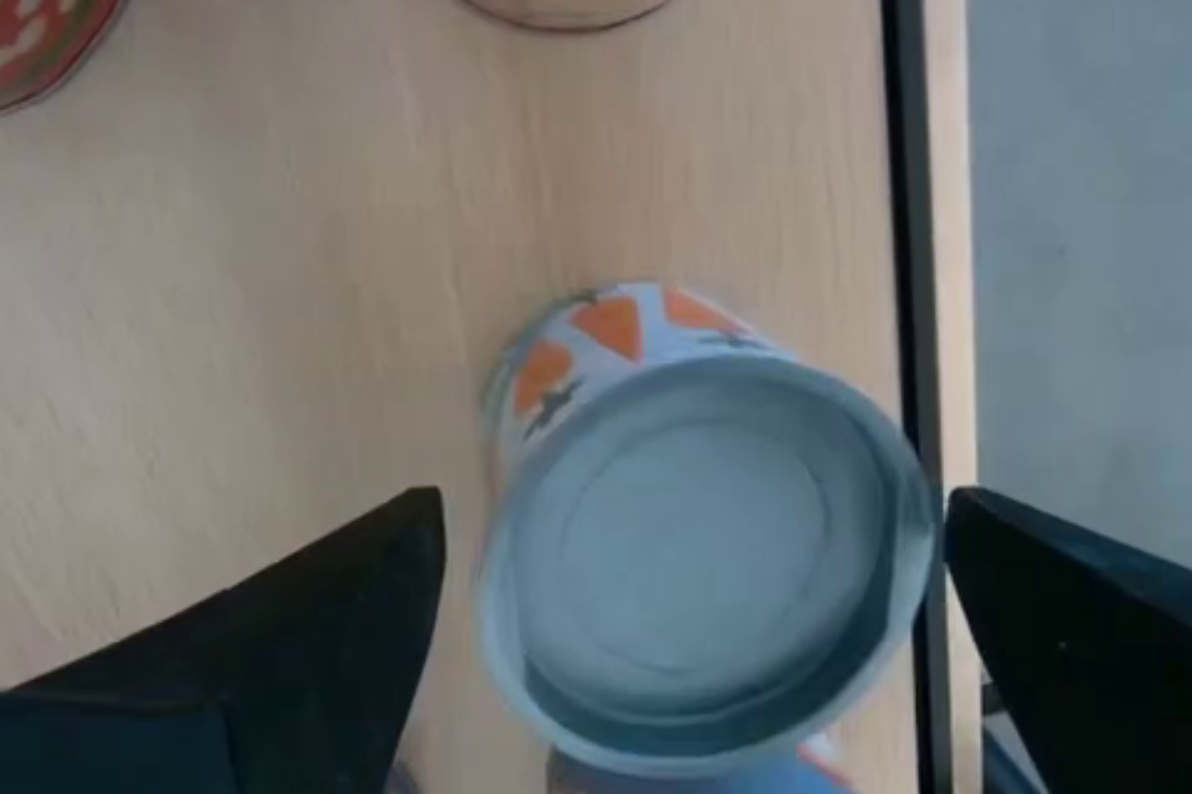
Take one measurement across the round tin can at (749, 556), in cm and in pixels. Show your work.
Actual size ≈ 6.7 cm
Opposite edges: (485, 546), (928, 564)
Size in pixels = √((928 − 485)² + (564 − 546)²) = 443 px
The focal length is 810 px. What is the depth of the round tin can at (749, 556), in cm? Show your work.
Distance = focal length × actual size / size in pixels = 810 × 6.7 / 443 = 12.3 cm
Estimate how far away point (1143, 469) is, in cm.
132.8
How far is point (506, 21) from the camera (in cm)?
14.6
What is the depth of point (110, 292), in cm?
14.7
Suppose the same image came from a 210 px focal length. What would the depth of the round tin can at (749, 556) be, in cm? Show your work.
Distance = focal length × actual size / size in pixels = 210 × 6.7 / 443 = 3.2 cm
